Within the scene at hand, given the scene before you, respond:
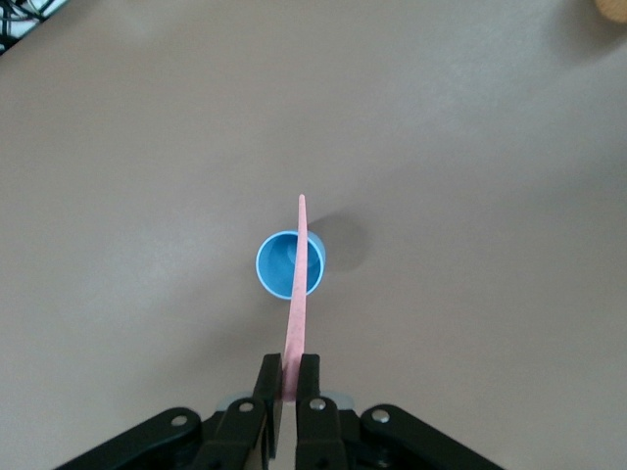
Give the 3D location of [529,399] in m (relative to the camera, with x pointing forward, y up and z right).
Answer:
(0.515, -0.223, 0.293)

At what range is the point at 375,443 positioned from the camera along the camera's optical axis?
0.104m

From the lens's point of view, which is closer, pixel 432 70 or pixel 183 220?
pixel 432 70

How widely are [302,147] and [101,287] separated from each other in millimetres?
379

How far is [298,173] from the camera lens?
0.515 metres

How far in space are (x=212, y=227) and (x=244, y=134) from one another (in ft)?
0.456

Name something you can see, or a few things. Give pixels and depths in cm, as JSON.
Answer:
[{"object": "blue cup", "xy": [279, 266], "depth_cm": 49.9}, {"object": "chopstick", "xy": [298, 294], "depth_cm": 19.9}]

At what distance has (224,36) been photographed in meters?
0.503

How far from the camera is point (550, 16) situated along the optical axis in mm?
445

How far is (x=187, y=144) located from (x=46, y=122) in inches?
8.88

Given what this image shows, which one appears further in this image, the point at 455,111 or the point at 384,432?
the point at 455,111

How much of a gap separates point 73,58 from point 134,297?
0.358m

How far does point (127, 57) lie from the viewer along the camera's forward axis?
0.526 metres

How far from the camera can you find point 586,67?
17.59 inches

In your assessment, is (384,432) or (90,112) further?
(90,112)

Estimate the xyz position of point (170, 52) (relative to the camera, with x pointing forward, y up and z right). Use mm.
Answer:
(516, 253, -199)

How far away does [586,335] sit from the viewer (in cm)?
49.1

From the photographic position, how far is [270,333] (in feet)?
1.817
